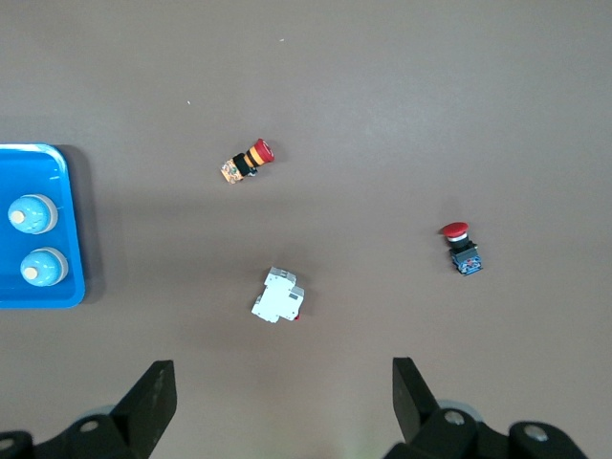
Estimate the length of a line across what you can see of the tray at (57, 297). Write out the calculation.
Actual size ≈ 26.6 cm
Edges: (43, 143), (43, 308)
Size in the image = 308 − 143 = 165 px
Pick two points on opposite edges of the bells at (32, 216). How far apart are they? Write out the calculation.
Actual size ≈ 6.2 cm
Edges: (32, 194), (32, 233)
Size in the image = 233 − 194 = 39 px
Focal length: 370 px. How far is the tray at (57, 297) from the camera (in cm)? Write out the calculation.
Depth = focal length × actual size / size in the image = 370 × 26.6 / 165 = 59.6 cm
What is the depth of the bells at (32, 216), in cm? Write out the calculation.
Depth = focal length × actual size / size in the image = 370 × 6.2 / 39 = 58.8 cm
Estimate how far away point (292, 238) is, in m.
0.60
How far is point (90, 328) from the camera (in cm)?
64.4
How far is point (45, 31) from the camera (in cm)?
54.5
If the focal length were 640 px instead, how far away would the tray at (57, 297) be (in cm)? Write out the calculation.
Depth = focal length × actual size / size in the image = 640 × 26.6 / 165 = 103.2 cm
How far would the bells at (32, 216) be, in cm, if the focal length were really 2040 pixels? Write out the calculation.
Depth = focal length × actual size / size in the image = 2040 × 6.2 / 39 = 324.3 cm
